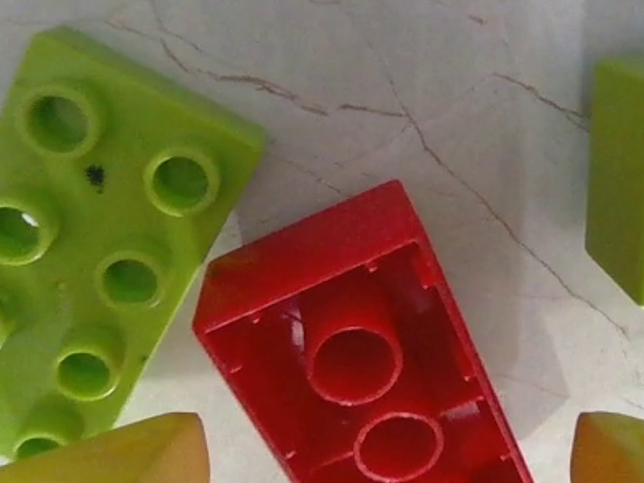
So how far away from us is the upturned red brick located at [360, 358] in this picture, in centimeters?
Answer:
Estimated at 9.1 centimeters.
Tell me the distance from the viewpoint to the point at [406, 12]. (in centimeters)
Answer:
9.0 centimeters, roughly.
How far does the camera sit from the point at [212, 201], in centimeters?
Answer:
Roughly 8.7 centimeters.
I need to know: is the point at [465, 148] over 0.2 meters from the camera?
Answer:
no
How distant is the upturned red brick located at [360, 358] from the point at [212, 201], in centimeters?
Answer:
It comes to 3.0 centimeters.
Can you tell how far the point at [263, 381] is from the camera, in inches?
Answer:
Estimated at 3.7 inches.
